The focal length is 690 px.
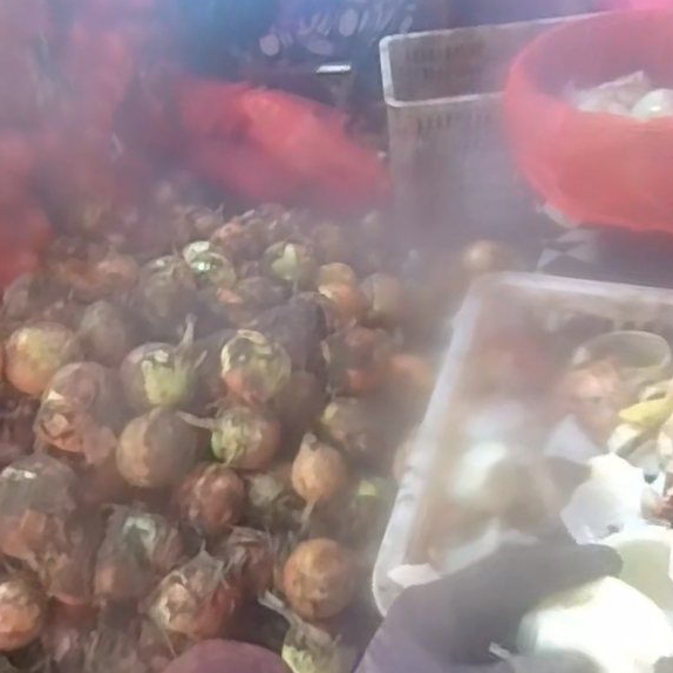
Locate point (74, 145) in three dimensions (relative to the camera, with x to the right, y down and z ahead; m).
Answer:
(-0.508, -0.371, 1.358)

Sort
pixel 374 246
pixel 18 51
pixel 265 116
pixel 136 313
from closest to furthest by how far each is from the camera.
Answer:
pixel 136 313, pixel 18 51, pixel 374 246, pixel 265 116

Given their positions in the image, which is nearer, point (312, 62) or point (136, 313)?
point (136, 313)

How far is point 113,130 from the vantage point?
147.1 cm

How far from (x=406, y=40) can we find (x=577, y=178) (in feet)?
2.904

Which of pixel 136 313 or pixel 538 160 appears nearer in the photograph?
pixel 538 160

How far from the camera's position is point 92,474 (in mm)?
753

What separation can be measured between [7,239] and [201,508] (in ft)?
2.292

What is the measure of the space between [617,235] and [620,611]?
1.714 feet

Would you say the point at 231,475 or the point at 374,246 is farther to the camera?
the point at 374,246

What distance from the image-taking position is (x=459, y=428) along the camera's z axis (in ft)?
1.830

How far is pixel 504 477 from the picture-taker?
52.4 cm

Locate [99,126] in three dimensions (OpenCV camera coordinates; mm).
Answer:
(-484, -430, 1424)

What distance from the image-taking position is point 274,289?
3.377 feet

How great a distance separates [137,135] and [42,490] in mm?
995

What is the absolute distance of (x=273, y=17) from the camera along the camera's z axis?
1522 mm

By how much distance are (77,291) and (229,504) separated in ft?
1.149

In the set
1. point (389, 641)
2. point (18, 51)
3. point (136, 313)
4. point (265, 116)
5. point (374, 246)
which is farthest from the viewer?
point (265, 116)

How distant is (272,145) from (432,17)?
70.9 cm

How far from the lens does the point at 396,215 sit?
1335mm

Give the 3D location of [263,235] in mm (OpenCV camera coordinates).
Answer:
(-129, -180, 1225)

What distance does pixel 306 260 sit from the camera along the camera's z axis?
110.9cm

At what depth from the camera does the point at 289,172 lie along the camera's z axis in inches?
58.81
